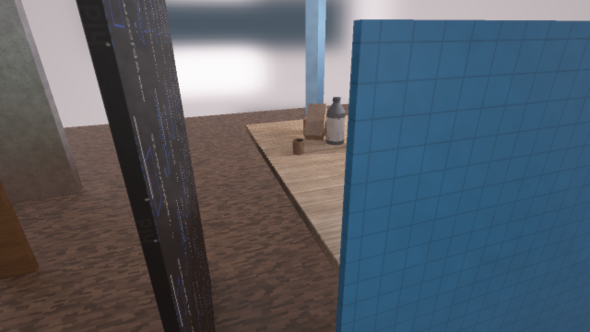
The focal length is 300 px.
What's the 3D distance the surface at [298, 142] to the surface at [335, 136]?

0.173 m

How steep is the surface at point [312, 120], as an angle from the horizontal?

47°

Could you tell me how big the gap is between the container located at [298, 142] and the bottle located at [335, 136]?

0.130 m

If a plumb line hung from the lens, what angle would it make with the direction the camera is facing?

67°

